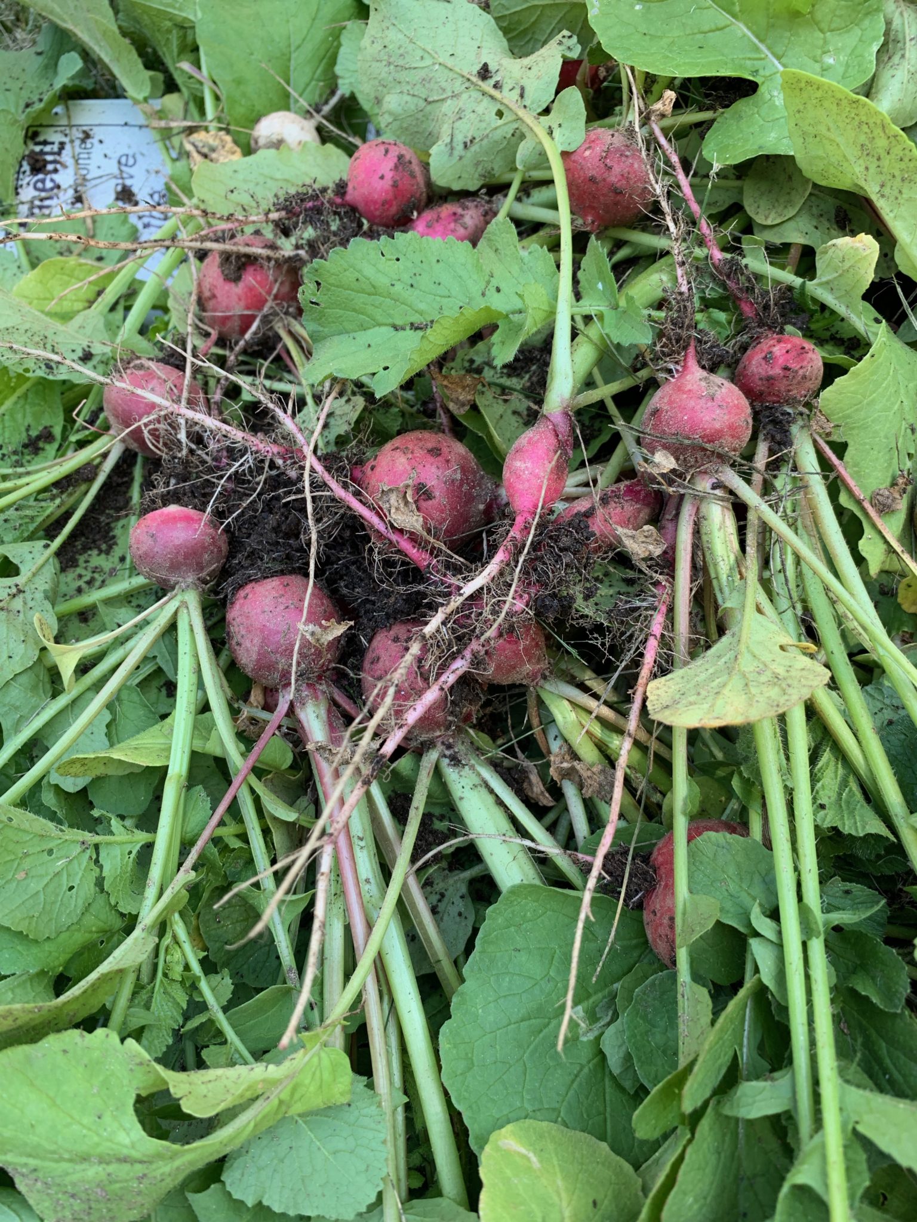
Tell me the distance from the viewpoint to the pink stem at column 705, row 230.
32.6 cm
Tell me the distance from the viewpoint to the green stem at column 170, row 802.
30.7 cm
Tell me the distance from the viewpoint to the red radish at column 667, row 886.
28.2 cm
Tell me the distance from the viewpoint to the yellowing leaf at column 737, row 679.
25.0 cm
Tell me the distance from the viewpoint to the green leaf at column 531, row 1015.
28.0 cm
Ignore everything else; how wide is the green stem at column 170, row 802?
0.6 cm
